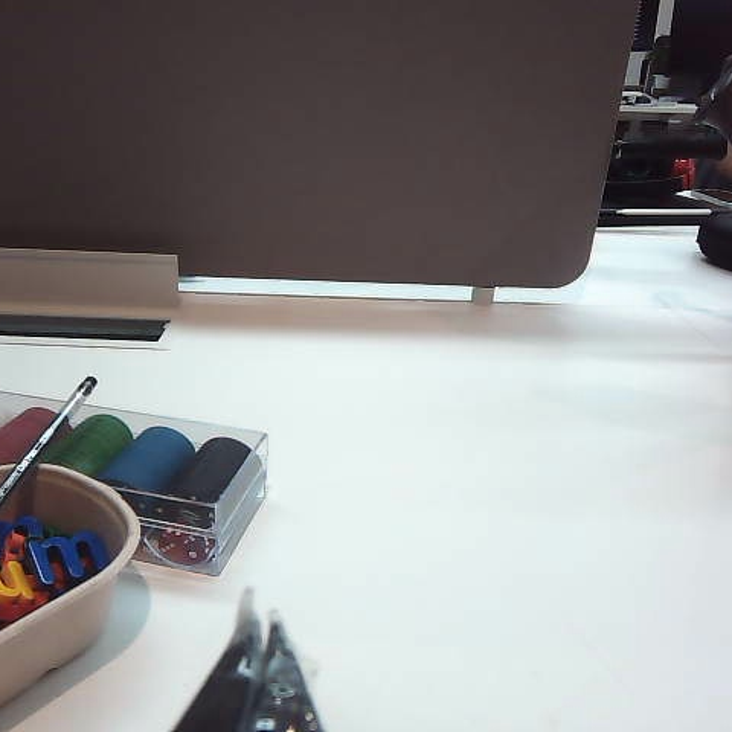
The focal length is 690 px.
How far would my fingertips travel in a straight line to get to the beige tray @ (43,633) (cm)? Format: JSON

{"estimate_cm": 20.8}

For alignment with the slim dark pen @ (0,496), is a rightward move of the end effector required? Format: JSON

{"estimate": false}

